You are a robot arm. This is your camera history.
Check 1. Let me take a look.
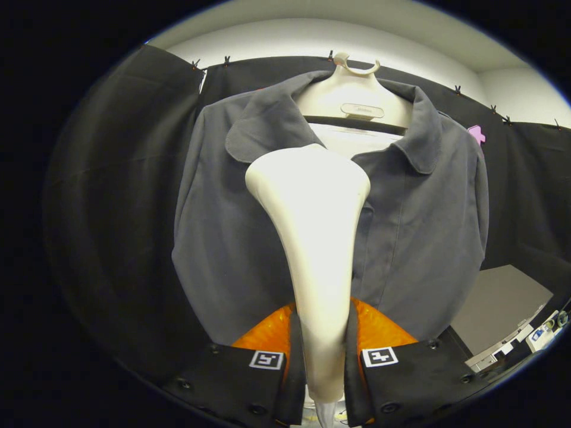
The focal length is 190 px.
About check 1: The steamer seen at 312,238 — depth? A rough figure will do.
11 cm.

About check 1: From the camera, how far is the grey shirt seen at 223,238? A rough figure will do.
21 cm.

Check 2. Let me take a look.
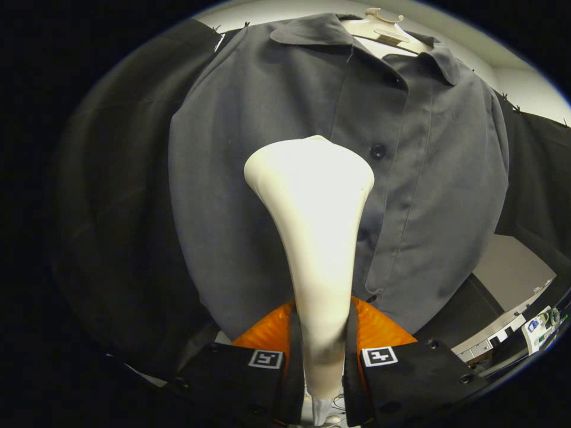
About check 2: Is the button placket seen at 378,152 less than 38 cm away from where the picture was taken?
Yes.

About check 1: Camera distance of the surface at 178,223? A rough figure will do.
22 cm.

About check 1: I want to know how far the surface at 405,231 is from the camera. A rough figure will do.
20 cm.

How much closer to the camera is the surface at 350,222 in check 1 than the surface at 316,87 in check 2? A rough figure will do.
3 cm.

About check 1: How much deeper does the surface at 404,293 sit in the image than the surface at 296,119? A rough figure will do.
3 cm.

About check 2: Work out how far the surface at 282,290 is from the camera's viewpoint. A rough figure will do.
21 cm.

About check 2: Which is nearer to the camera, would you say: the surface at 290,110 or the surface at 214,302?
The surface at 290,110.

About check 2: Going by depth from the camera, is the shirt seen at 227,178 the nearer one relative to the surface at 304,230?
No.

